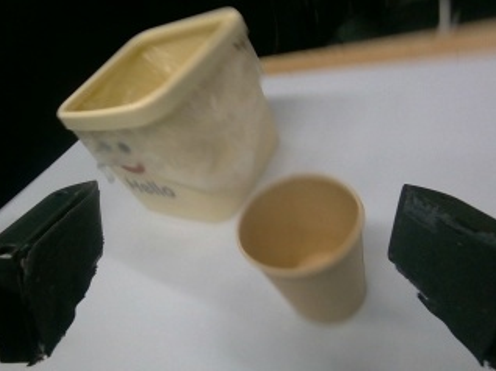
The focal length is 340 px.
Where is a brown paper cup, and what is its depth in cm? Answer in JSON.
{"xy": [300, 226], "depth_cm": 24.6}
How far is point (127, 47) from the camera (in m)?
0.397
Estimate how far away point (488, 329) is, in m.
0.063
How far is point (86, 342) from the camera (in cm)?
30.5
